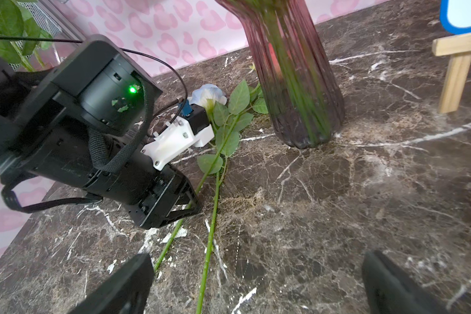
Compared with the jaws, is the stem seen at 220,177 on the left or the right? left
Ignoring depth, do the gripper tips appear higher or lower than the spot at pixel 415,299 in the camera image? higher
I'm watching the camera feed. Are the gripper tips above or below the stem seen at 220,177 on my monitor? below
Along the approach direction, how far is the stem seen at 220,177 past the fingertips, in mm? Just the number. 231
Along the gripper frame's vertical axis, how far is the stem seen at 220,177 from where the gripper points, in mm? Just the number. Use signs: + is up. -119
